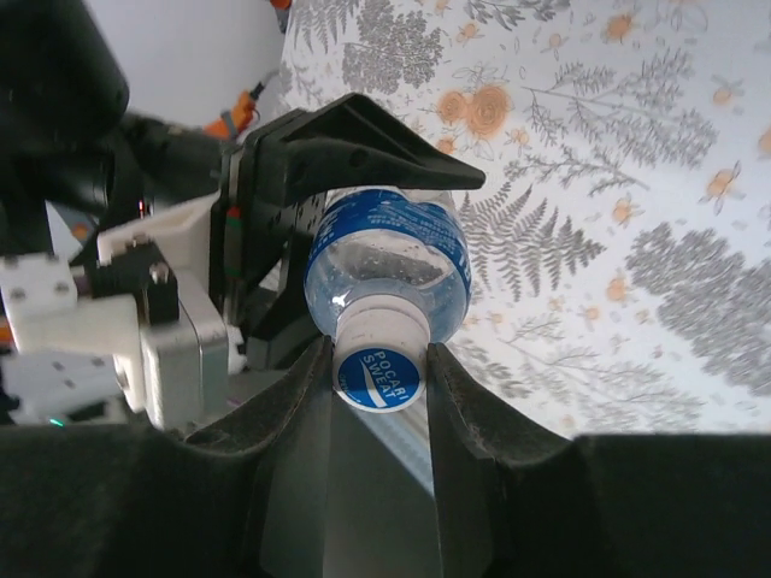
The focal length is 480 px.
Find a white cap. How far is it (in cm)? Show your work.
Location: (383, 331)
Opposite edges: (335, 349), (425, 358)
Size in pixels = √((425 - 335)² + (358 - 349)²) = 90 px
Actual size ≈ 2.7 cm
Distance from the camera = focal length × actual size / size in pixels = 480 × 2.7 / 90 = 14.4 cm
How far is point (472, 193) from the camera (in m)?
0.445
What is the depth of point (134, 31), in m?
0.586
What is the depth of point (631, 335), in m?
0.353
